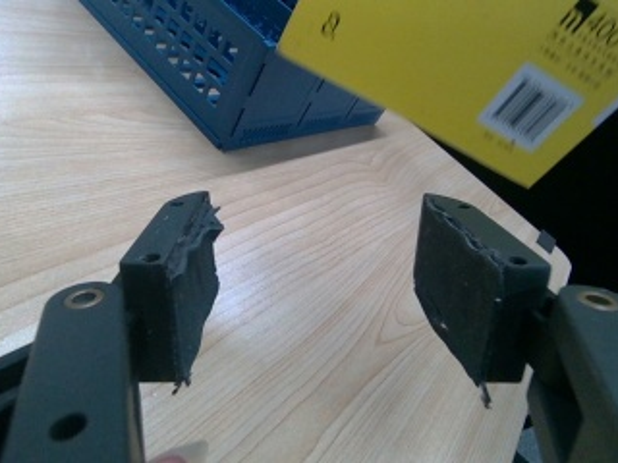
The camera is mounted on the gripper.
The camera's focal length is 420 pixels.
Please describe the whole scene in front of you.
Two dark gripper fingers with worn, ragged inner edges are held open above a light wood-grain table. A blue plastic basket sits on the table toward the top, and a yellow item with a barcode shows at the upper right. Beyond the table's edge on the right it is very dark.
How far is the blue rack near column 238, row 58 from me, looking through this camera? Measure in cm.
28.4
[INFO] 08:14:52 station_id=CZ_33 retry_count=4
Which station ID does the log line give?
The station ID in the log line is CZ_33.
From the camera's point of view, is pixel column 188, row 87 more than 60 cm away? Reply YES or NO.
NO
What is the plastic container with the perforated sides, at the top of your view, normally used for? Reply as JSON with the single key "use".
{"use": "holding, storing and carrying items"}
